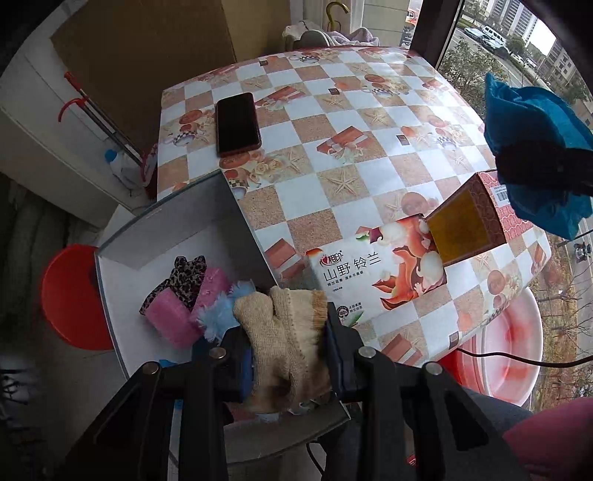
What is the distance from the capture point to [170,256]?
12.15 inches

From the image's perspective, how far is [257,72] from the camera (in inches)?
16.16

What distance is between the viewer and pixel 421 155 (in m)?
0.34

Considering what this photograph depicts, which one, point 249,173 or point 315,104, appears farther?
point 315,104

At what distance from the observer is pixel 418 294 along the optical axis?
0.22 metres

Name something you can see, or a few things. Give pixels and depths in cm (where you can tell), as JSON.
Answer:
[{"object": "grey box", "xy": [230, 207]}, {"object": "beige glove", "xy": [285, 333], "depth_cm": 9.5}]

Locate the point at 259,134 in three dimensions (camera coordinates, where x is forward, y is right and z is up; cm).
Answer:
(35.1, -5.5, 20.3)

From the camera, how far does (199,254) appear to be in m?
0.31

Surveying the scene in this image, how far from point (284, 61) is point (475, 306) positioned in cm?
65.3

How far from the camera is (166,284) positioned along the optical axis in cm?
25.1

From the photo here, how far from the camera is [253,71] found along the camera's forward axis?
0.41 m

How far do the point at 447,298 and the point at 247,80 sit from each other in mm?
580

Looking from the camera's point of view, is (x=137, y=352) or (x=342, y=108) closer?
(x=137, y=352)

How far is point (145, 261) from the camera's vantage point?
0.30m

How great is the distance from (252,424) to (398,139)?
0.51 m

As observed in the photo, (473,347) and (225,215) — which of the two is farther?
(473,347)

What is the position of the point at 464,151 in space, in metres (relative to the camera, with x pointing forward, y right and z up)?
(0.340, 0.364, 0.212)

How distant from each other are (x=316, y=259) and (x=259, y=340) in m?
0.16
